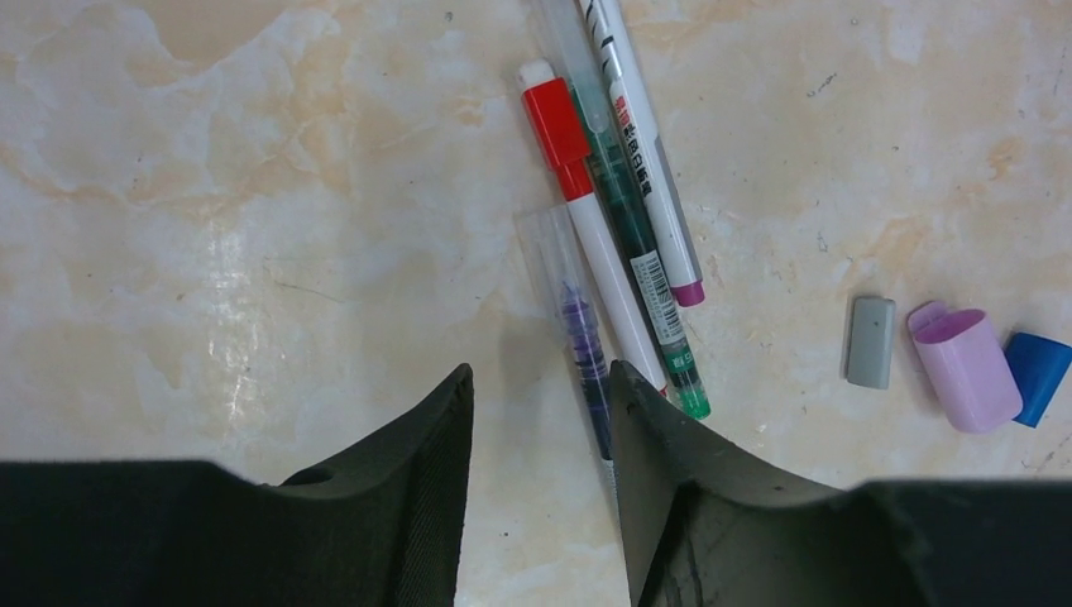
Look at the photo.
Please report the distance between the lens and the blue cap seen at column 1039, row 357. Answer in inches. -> The camera is 7.5 in from the blue cap seen at column 1039, row 357.
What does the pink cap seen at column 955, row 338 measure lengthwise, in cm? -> I'd say 4.6 cm.
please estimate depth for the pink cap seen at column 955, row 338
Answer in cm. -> Somewhere near 17.7 cm.
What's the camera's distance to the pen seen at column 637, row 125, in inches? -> Depth: 6.3 in.
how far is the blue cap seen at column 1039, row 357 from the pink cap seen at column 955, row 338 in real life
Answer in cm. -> 4.2 cm
